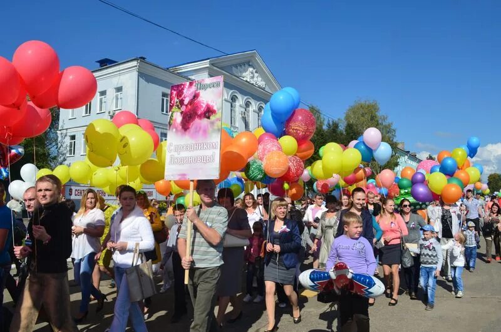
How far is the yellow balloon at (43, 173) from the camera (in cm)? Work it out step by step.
Edges: (36, 176), (52, 170)
Real size ≈ 36.5 cm
Apparent size = sqrt((52 - 36)^2 + (176 - 170)^2) = 17 px
Focal length ≈ 390 px
Distance from the camera = focal length * real size / apparent size = 390 * 36.5 / 17 = 837.4 cm
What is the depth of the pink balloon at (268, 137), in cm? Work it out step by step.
Edges: (257, 141), (277, 137)
Real size ≈ 35.0 cm
Apparent size = sqrt((277 - 257)^2 + (141 - 137)^2) = 20 px
Distance from the camera = focal length * real size / apparent size = 390 * 35.0 / 20 = 682.5 cm
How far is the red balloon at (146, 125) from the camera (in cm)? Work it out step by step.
Edges: (137, 124), (153, 124)
Real size ≈ 25.8 cm
Apparent size = 153 - 137 = 16 px
Distance from the camera = focal length * real size / apparent size = 390 * 25.8 / 16 = 628.9 cm
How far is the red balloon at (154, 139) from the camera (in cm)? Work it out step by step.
Edges: (146, 130), (154, 150)
Real size ≈ 35.8 cm
Apparent size = sqrt((154 - 146)^2 + (150 - 130)^2) = 22 px
Distance from the camera = focal length * real size / apparent size = 390 * 35.8 / 22 = 634.6 cm
